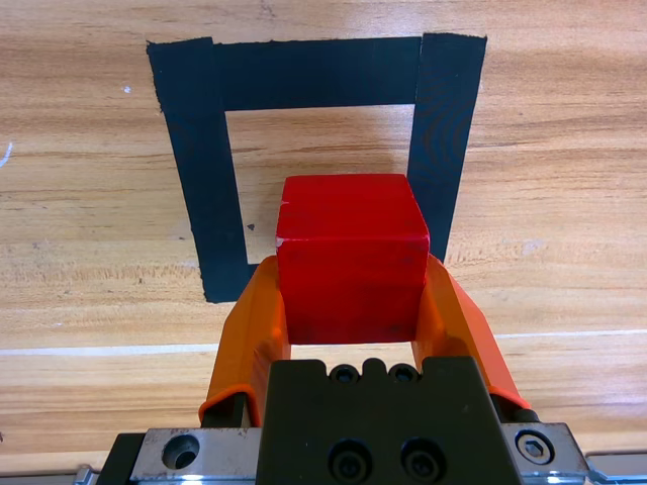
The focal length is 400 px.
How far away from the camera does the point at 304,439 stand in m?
0.065

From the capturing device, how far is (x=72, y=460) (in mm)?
245

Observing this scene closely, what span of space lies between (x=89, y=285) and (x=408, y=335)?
13.5 cm

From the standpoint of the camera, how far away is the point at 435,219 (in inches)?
6.10

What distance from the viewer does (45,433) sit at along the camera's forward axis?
0.752ft

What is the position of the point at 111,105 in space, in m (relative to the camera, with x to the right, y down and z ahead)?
(-0.068, -0.045, 0.128)

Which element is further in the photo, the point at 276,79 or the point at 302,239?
the point at 276,79

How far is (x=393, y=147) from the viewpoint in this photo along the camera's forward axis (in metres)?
0.138

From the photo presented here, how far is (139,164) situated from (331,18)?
3.16 inches

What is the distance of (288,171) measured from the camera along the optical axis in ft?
0.466

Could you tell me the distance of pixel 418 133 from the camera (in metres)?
0.136

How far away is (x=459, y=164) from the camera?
0.142 meters

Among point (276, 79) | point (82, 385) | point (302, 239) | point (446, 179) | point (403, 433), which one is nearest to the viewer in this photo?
point (403, 433)

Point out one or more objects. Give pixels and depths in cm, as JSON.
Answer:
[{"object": "red cube", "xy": [351, 253], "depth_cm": 10.6}]

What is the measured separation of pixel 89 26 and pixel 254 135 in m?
0.056

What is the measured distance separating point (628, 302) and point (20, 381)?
0.301 meters

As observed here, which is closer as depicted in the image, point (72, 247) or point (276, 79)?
point (276, 79)

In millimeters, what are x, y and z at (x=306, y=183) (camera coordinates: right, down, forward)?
(-5, -20, 127)
